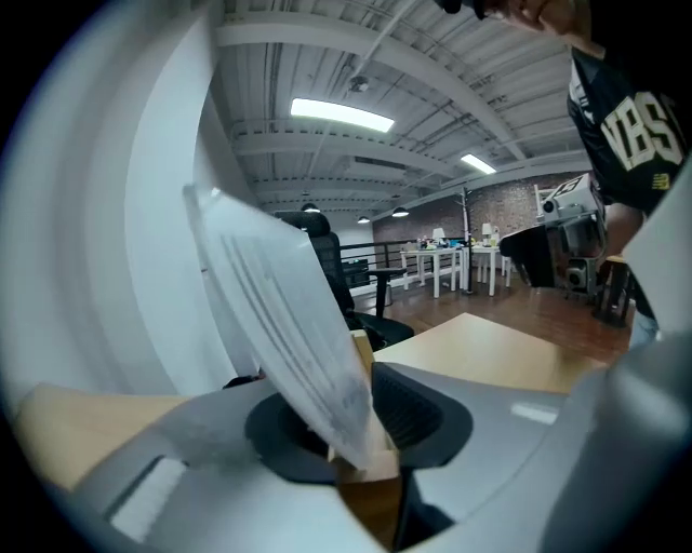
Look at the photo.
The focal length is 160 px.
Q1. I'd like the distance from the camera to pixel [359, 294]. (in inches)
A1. 128.1 in

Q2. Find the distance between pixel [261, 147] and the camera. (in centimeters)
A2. 187.4 cm

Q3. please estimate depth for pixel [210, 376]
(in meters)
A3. 0.567 m

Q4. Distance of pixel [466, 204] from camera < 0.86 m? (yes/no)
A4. no

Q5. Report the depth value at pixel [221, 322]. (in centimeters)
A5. 93.8 cm

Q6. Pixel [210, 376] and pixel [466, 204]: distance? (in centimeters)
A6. 304.2 cm

